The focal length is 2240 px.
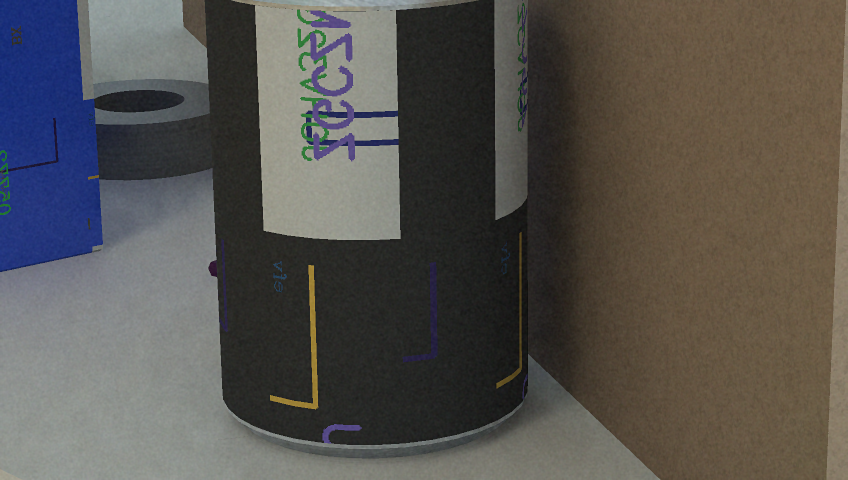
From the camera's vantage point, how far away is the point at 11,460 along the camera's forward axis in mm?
516

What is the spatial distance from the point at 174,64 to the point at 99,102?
0.438 feet

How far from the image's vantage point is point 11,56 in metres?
0.635

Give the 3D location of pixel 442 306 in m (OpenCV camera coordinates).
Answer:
(0.004, 0.015, 0.503)

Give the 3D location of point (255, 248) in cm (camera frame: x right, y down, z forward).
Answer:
(-3.8, 0.2, 50.5)

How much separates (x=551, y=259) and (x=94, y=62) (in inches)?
15.81

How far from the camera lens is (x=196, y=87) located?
0.785 meters

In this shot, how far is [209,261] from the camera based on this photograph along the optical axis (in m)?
0.657

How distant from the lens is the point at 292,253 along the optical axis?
0.499 metres

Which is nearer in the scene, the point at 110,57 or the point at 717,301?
the point at 717,301

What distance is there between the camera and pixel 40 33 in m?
0.639

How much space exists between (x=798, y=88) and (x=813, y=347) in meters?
0.049

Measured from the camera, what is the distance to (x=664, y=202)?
0.481 metres

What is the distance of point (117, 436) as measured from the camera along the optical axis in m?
0.529

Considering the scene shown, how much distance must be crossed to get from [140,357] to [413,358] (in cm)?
10.4

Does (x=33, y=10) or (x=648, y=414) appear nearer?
(x=648, y=414)

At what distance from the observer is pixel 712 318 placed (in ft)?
1.519

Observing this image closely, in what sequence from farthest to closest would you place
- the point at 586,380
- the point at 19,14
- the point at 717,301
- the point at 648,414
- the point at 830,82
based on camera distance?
the point at 19,14 > the point at 586,380 > the point at 648,414 > the point at 717,301 > the point at 830,82

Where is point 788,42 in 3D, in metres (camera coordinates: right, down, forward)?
(0.068, -0.037, 0.416)

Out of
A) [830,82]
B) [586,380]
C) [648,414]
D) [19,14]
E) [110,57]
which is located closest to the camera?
[830,82]

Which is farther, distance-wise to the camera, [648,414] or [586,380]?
[586,380]

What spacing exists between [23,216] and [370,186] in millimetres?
190

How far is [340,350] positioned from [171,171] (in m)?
0.255
